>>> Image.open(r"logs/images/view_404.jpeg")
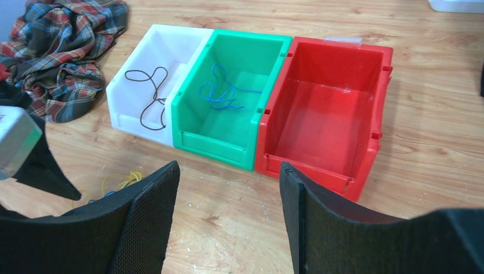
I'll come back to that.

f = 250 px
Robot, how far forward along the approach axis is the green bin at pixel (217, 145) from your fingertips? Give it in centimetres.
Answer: 11.1 cm
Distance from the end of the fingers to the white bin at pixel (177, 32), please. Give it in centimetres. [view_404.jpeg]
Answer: 32.0 cm
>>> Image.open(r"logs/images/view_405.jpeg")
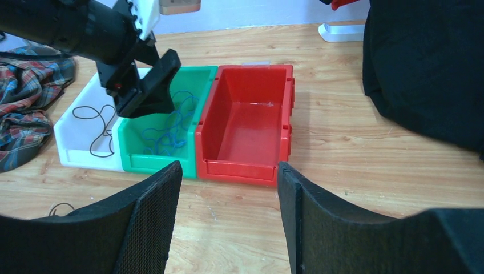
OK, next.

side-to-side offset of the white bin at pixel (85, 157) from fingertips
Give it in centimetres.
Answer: 23.7 cm left
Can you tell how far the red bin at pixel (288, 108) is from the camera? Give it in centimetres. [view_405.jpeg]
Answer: 32.4 cm
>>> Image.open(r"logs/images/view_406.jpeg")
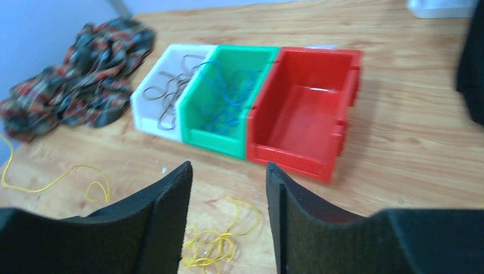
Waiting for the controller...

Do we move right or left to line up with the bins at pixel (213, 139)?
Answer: left
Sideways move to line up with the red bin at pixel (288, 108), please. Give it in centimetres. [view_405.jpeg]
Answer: 7.0 cm right
